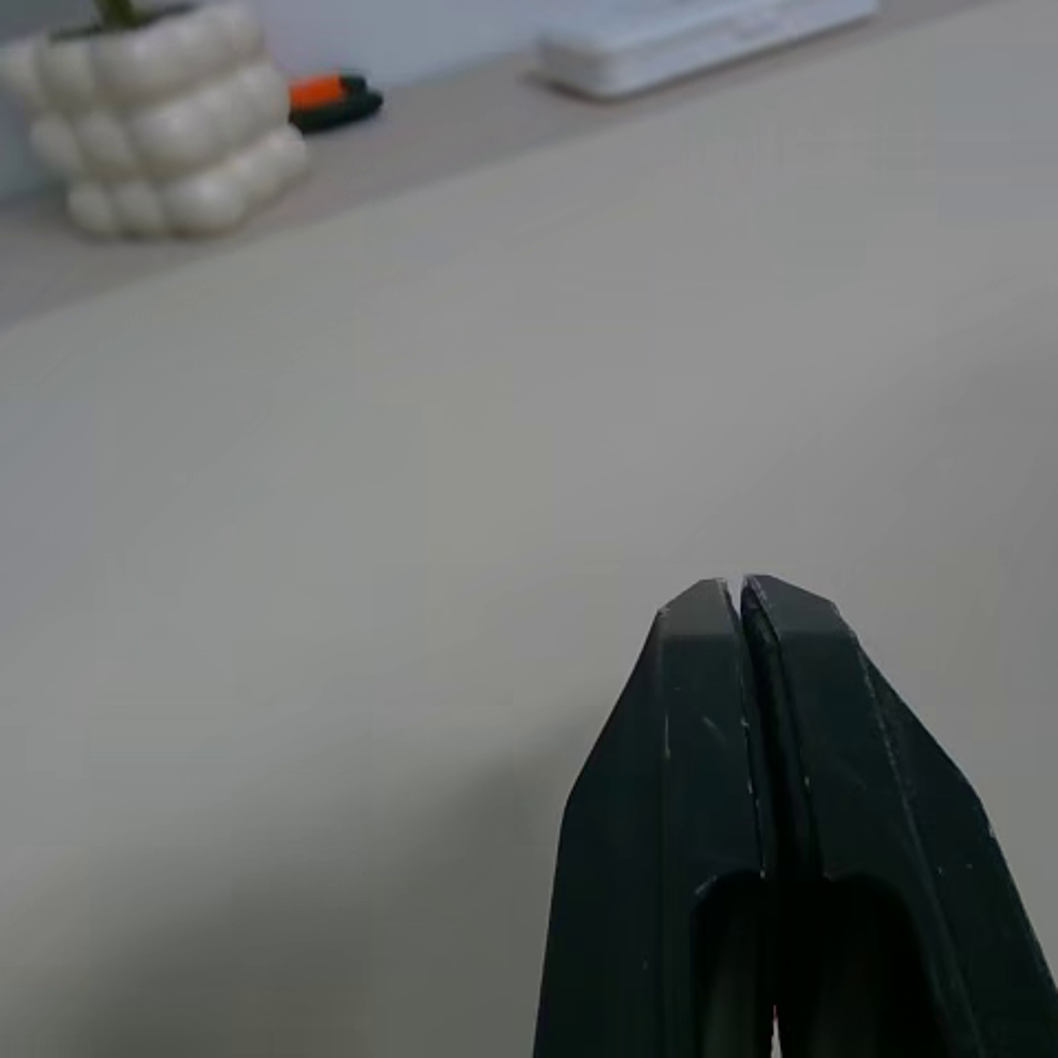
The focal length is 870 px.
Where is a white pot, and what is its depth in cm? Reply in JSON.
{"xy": [155, 146], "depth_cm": 35.0}
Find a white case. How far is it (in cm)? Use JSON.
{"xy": [699, 34], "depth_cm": 44.3}
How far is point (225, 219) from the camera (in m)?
0.37
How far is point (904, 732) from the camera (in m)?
0.07
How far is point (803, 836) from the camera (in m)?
0.06
